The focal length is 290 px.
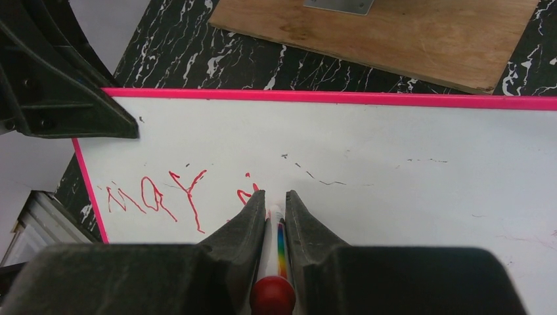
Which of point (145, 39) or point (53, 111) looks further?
point (145, 39)

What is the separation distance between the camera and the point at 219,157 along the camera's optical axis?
0.197 meters

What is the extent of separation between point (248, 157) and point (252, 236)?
0.353 ft

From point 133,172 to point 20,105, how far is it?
0.085 metres

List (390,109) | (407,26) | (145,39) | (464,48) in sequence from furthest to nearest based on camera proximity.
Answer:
1. (145,39)
2. (407,26)
3. (464,48)
4. (390,109)

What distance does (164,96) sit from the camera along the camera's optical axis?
19.4 centimetres

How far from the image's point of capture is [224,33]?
1.607ft

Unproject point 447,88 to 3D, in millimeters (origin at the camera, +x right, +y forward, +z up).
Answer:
(192, 320, 81)

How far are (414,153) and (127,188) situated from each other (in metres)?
0.217

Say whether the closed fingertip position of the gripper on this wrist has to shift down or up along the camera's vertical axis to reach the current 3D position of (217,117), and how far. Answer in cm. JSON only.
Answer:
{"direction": "up", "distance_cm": 4.6}

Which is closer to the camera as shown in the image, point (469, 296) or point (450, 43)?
point (469, 296)

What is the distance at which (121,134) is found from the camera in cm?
20.9

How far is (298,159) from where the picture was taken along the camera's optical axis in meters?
0.180

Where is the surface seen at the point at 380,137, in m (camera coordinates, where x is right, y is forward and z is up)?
(0.057, 0.160, 0.013)

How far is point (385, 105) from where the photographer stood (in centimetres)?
15.3

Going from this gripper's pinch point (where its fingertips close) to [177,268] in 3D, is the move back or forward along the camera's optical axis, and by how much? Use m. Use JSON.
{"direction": "back", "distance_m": 0.116}

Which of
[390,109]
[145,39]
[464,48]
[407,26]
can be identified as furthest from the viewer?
[145,39]

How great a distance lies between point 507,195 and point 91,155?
0.955ft

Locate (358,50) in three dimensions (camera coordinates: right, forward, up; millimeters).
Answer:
(104, 368, 143)

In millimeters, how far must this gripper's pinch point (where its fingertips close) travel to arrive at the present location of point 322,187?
48

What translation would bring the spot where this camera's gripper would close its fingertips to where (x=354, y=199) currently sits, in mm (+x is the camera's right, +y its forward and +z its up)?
(55, 28, -7)

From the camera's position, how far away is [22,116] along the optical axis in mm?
199

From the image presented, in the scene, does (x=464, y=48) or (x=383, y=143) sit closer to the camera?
(x=383, y=143)

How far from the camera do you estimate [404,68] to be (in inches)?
13.28

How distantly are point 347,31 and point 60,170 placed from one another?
0.649 metres

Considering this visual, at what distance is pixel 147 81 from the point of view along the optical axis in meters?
0.545

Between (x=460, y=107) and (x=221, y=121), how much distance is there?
0.450 feet
